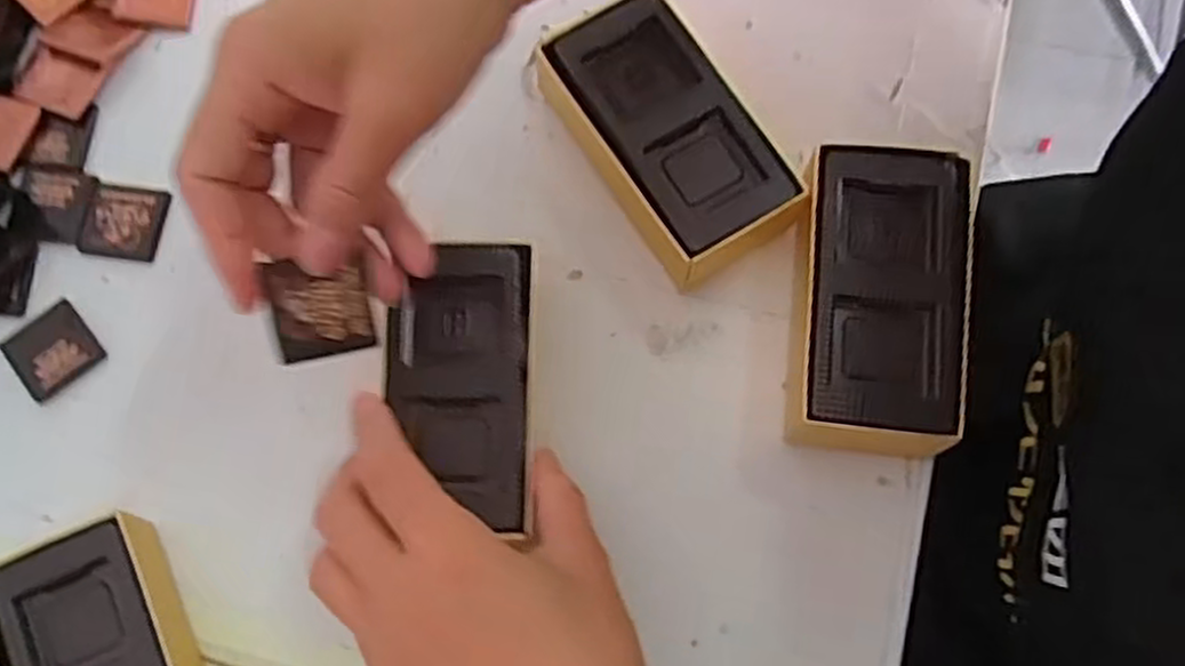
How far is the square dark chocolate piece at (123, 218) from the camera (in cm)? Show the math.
Opposite edges: (83, 214), (163, 231)
Actual size: about 3.5 cm
Apparent size = sqrt((163 - 83)^2 + (231 - 214)^2) = 82 px
Focal length: about 840 px
Depth = focal length * actual size / apparent size = 840 * 3.5 / 82 = 35.9 cm
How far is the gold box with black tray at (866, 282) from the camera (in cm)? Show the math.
Opposite edges: (889, 147), (872, 454)
Actual size: about 11.9 cm
Apparent size = sqrt((889 - 872)^2 + (454 - 147)^2) = 307 px
Depth = focal length * actual size / apparent size = 840 * 11.9 / 307 = 32.6 cm
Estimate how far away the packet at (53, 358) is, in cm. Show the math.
Opposite edges: (16, 377), (89, 327)
Actual size: about 3.7 cm
Apparent size = sqrt((89 - 16)^2 + (377 - 327)^2) = 88 px
Depth = focal length * actual size / apparent size = 840 * 3.7 / 88 = 35.3 cm
